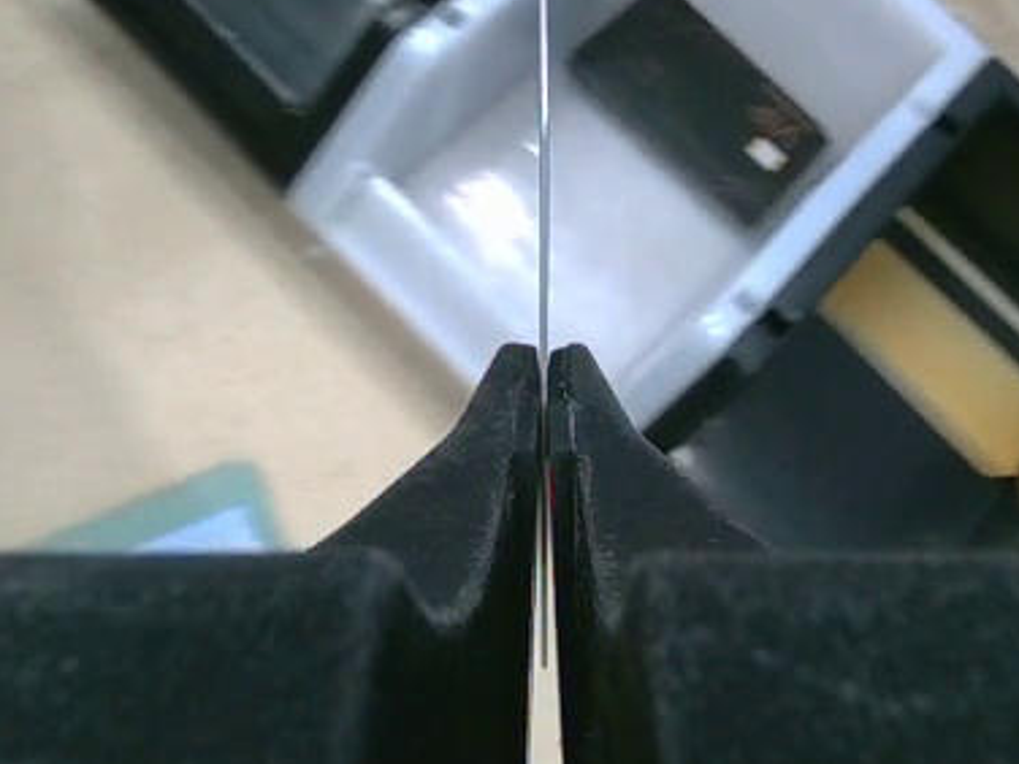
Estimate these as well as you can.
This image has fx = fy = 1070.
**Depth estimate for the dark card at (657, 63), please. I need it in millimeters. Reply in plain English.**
Measured from the camera, the dark card at (657, 63) is 387 mm away.

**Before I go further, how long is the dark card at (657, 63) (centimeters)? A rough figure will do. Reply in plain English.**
The longest measurement of the dark card at (657, 63) is around 9 cm.

